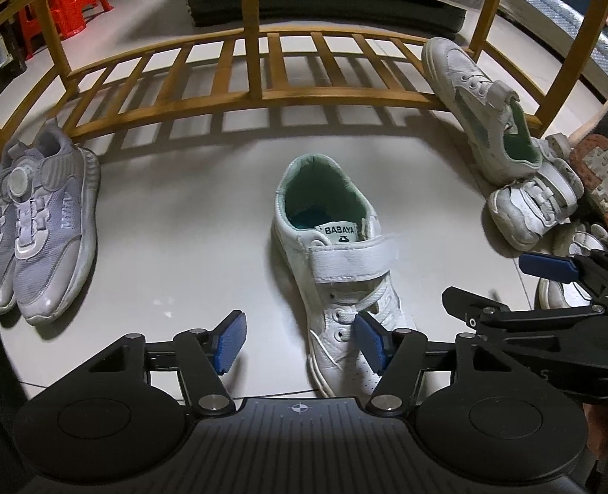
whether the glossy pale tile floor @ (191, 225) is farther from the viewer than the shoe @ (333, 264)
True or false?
true

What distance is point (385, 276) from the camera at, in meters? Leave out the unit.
0.171

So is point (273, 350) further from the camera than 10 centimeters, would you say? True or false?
true

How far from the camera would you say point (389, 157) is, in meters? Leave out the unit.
0.297

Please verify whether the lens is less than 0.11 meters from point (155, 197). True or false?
false

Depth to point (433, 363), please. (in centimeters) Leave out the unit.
9.0

